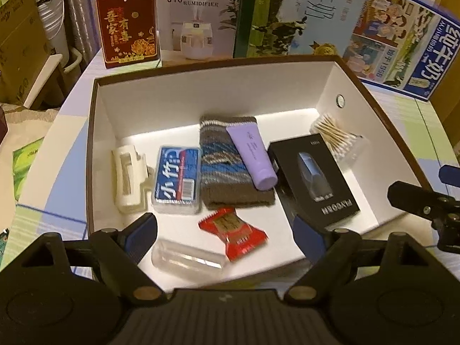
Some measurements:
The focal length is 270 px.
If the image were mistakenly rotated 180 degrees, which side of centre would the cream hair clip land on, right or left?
right
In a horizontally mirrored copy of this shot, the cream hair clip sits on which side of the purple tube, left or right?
right
